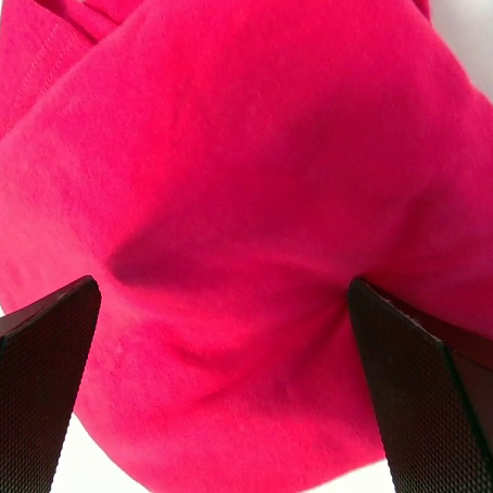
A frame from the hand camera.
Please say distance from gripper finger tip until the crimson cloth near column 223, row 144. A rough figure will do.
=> About 52 millimeters.
